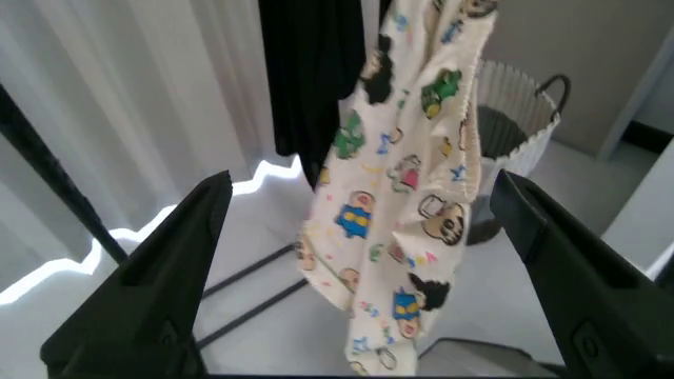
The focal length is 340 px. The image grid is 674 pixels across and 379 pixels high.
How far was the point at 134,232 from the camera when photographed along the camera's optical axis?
1228 millimetres

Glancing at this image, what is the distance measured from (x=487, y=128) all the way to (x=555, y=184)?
1.244 feet

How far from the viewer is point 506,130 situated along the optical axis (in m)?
1.08

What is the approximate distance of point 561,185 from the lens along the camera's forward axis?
4.150 feet

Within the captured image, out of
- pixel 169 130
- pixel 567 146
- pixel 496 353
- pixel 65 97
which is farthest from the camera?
pixel 567 146

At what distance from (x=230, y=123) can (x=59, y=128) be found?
501 millimetres

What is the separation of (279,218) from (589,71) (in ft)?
4.25

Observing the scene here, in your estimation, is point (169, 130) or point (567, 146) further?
point (567, 146)

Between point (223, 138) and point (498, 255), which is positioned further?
point (223, 138)

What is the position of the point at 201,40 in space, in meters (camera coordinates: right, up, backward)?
(-0.409, 0.465, -1.050)

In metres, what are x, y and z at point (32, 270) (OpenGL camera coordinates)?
(-0.979, -0.258, -1.098)

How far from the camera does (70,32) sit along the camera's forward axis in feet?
2.85

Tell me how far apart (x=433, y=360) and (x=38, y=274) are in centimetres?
122.6

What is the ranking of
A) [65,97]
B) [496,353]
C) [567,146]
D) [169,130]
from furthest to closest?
[567,146], [169,130], [65,97], [496,353]

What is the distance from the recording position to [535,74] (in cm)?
142.9

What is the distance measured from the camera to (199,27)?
1.03 metres

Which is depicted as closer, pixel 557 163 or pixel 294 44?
pixel 294 44

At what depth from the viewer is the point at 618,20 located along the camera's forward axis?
1.17 m

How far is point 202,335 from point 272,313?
0.19m

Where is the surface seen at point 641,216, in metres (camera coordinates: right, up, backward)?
(0.762, -0.063, -0.836)

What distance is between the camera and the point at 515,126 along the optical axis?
1.04 metres

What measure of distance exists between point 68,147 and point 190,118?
0.36 meters

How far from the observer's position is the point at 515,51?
4.823 ft
